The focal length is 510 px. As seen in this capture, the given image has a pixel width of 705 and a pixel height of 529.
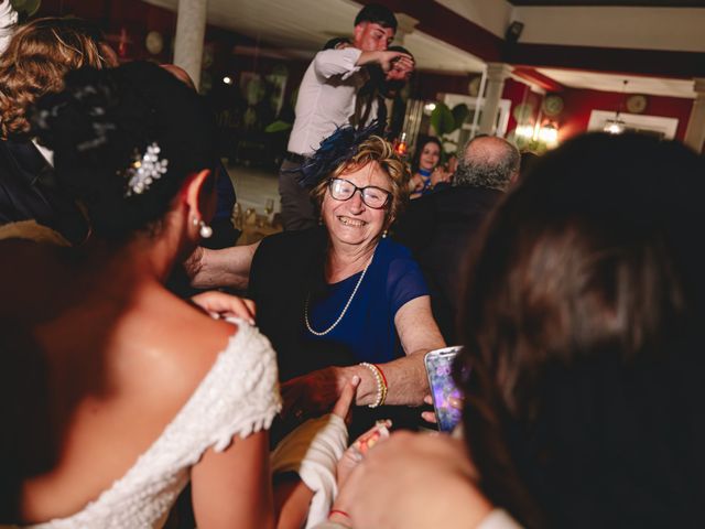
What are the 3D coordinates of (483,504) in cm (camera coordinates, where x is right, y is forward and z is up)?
(14, 56, -26)

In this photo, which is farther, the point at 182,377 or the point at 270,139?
the point at 270,139

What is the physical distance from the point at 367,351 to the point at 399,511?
121 cm

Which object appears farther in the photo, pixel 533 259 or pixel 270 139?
pixel 270 139

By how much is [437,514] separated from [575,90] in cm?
1394

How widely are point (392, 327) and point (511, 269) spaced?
127 centimetres

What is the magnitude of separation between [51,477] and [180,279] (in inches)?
47.5

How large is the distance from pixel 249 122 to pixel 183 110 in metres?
7.81

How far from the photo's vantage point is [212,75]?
6758mm

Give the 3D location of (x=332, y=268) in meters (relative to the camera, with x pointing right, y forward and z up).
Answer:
(-0.08, 1.96, -0.01)

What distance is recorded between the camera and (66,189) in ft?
2.83

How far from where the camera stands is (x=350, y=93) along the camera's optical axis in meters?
3.31

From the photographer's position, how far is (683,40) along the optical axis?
7.52 metres

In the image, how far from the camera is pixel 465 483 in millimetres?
585

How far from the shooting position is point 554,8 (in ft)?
27.3

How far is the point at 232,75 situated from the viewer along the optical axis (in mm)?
7500

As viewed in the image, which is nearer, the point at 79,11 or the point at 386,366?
the point at 386,366

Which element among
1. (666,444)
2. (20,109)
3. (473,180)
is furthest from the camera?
(473,180)

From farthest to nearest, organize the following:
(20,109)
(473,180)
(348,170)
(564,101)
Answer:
(564,101)
(473,180)
(348,170)
(20,109)

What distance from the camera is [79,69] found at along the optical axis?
0.85 metres

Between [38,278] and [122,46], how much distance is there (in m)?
6.30

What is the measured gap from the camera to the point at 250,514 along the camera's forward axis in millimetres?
875

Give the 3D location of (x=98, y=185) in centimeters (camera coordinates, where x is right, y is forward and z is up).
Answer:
(-40, 81, 12)
